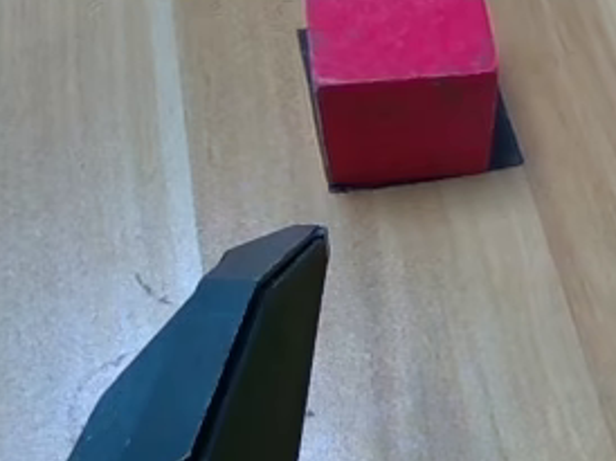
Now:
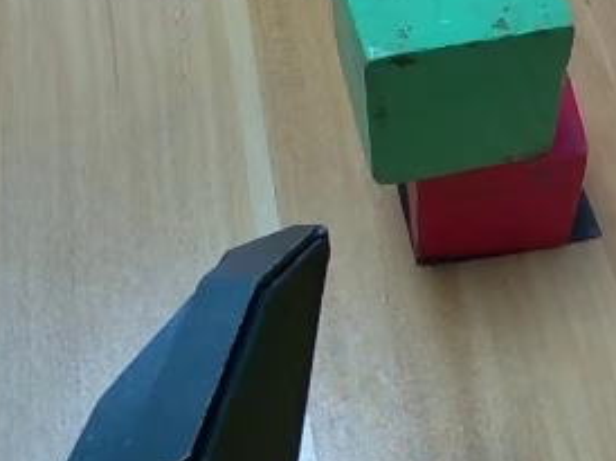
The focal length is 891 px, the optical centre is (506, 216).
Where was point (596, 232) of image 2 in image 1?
[518, 159]
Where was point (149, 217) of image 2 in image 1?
[51, 141]
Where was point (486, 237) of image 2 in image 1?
[400, 162]
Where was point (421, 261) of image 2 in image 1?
[334, 188]
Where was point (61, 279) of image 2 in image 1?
out of view
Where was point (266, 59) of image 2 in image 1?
out of view
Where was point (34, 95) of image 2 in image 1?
out of view
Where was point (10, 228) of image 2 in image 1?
out of view
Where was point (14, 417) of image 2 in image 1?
out of view
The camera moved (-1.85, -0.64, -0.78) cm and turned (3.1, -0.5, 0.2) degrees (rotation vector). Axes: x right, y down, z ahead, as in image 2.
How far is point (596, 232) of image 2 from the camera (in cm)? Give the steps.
Match in image 1: (518, 159)
Lens distortion: small
Without the rotation = (518, 159) rotated by (-3.1, 0.5, -0.2) degrees = (526, 207)
Shift in x = 526 - 596 = -70 px
Pixels from centre = 526 - 506 = 20 px
Depth = (focal length * move right - pixels from centre * move ahead) / shift = (891 * (-1.85) - 20 * (-0.78)) / (-70) = (-1648.35 - (-15.6)) / (-70) = -1632.75 / (-70) = 23.3 cm
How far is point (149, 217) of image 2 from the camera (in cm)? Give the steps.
Match in image 1: (51, 141)
Lens distortion: small
Without the rotation = (51, 141) rotated by (-3.1, 0.5, -0.2) degrees = (62, 191)
Shift in x = 62 - 149 = -87 px
Pixels from centre = 62 - 506 = -444 px
Depth = (focal length * move right - pixels from centre * move ahead) / shift = (891 * (-1.85) - (-444) * (-0.78)) / (-87) = (-1648.35 - 346.32) / (-87) = -1994.67 / (-87) = 22.9 cm
